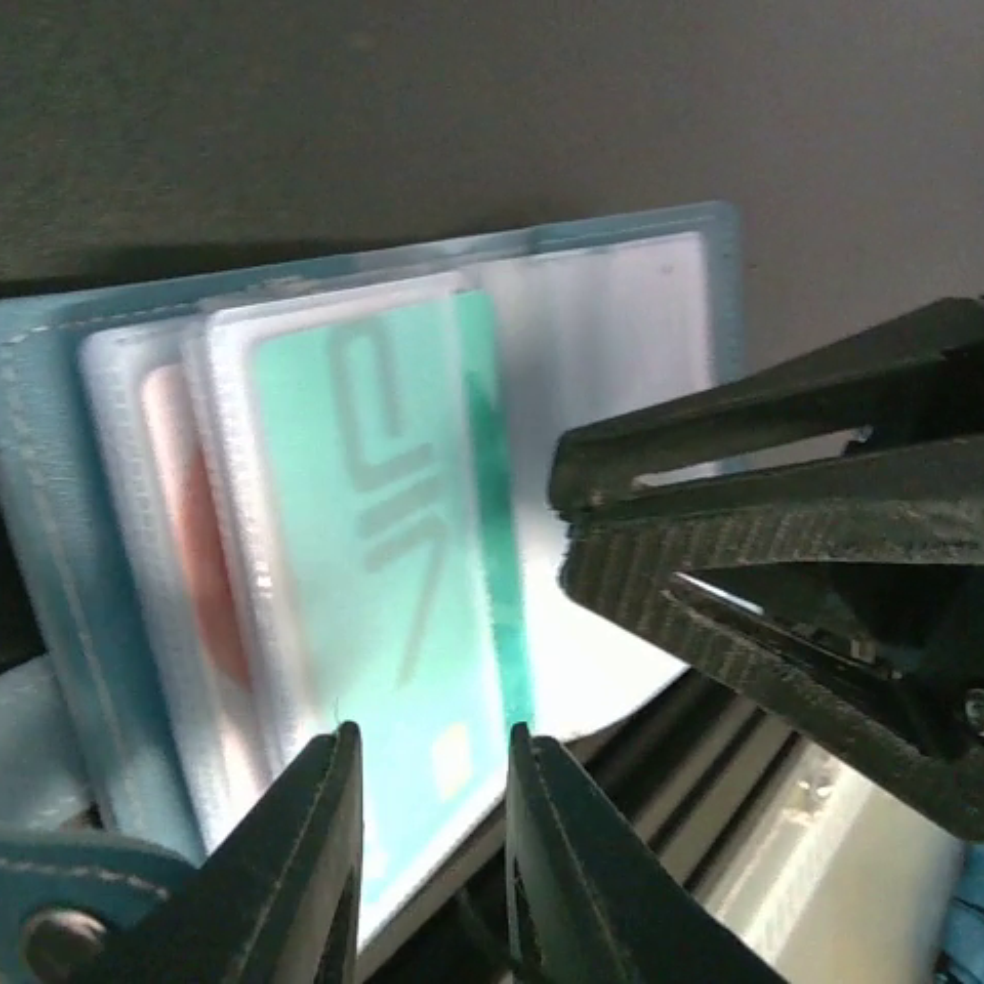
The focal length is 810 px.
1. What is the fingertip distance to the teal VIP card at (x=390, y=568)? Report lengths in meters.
0.034 meters
